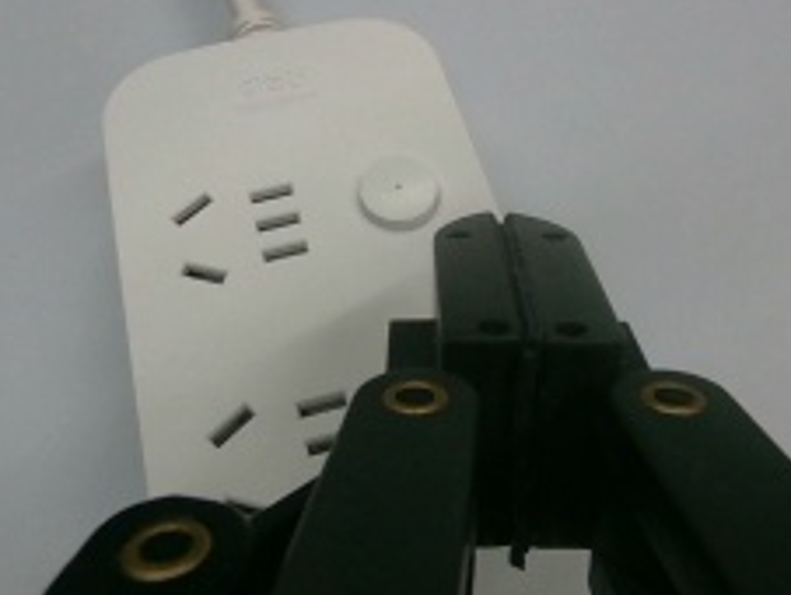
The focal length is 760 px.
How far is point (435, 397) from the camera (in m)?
0.078
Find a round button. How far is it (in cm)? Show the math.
Location: (400, 183)
Edge pixels: (366, 176), (432, 209)
Apparent span = √((432 - 366)² + (209 - 176)²) = 74 px
Real span ≈ 1.4 cm
Depth = focal length · real span / apparent span = 760 · 1.4 / 74 = 14.4 cm
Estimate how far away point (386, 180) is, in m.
0.141
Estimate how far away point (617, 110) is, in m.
0.195
